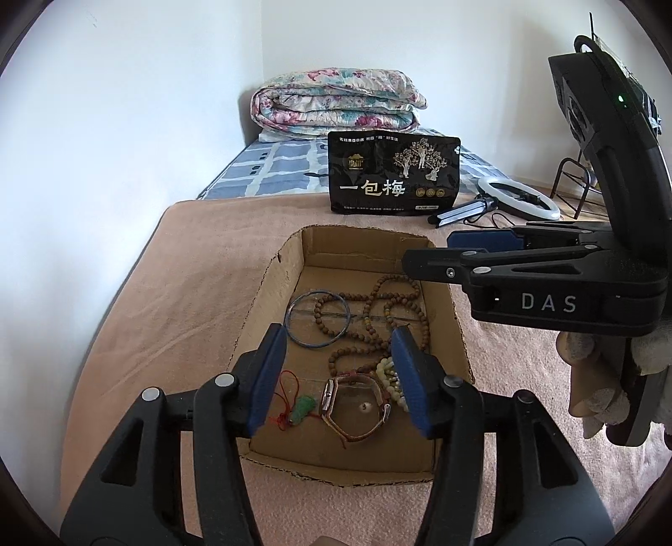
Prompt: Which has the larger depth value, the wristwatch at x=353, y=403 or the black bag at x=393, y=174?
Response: The black bag, I'd say.

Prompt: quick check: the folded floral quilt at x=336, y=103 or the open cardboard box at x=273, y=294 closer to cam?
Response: That's the open cardboard box.

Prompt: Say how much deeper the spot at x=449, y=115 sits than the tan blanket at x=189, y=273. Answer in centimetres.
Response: It's 101.0 centimeters deeper.

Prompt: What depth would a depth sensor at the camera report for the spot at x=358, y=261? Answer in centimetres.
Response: 32.8 centimeters, roughly.

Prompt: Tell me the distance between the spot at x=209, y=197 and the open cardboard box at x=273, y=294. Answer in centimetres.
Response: Estimated: 44.5 centimeters.

